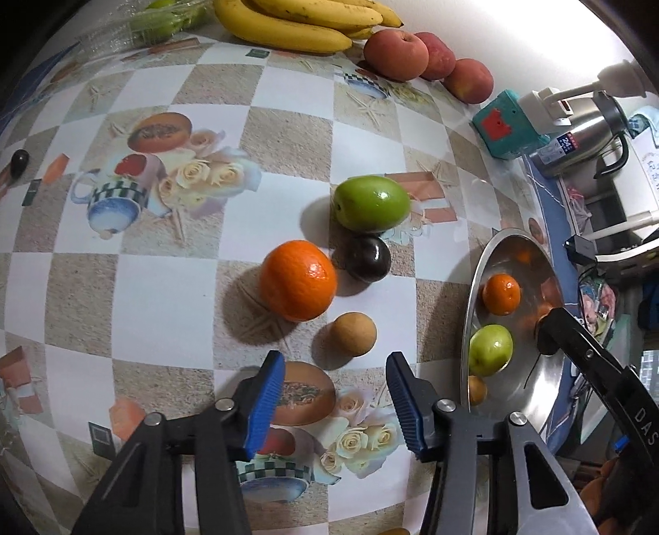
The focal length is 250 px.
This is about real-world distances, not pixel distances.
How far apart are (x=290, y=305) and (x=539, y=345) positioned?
156 mm

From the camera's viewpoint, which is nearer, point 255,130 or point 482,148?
point 255,130

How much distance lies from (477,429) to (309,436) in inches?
4.11

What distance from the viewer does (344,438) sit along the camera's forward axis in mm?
143

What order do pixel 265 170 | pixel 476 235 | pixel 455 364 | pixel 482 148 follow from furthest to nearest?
1. pixel 482 148
2. pixel 476 235
3. pixel 455 364
4. pixel 265 170

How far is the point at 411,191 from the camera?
18.9cm

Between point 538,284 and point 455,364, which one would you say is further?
point 538,284

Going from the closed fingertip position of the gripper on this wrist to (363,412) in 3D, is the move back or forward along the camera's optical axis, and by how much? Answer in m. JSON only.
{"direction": "forward", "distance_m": 0.020}

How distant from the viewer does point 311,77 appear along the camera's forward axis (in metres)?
0.17

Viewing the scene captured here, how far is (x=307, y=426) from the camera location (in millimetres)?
136

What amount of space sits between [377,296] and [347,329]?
4.2cm

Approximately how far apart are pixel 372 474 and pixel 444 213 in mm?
217

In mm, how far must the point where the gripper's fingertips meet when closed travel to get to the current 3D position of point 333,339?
20

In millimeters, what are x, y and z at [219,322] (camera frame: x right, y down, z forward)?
(-63, 18, 129)

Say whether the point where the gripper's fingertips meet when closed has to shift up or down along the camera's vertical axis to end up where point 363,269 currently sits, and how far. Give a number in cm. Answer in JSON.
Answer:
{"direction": "up", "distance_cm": 4.7}

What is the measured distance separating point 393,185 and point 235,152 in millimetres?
107

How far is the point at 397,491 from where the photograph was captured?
0.15 meters

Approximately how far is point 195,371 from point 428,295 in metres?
0.17

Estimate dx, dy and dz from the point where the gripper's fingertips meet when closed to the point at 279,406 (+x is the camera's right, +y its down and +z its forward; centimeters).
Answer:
(-3.1, 3.3, 0.3)

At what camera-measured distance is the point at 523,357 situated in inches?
8.78

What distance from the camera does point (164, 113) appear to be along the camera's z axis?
0.407ft

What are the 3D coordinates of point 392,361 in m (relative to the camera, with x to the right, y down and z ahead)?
(0.026, 0.031, 0.107)

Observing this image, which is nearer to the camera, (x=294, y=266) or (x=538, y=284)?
(x=294, y=266)

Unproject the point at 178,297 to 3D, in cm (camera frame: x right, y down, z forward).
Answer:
(-8.6, 0.4, 12.2)

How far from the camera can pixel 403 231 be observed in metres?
0.18

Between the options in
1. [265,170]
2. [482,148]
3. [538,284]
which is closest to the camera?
[265,170]

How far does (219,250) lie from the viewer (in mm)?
134
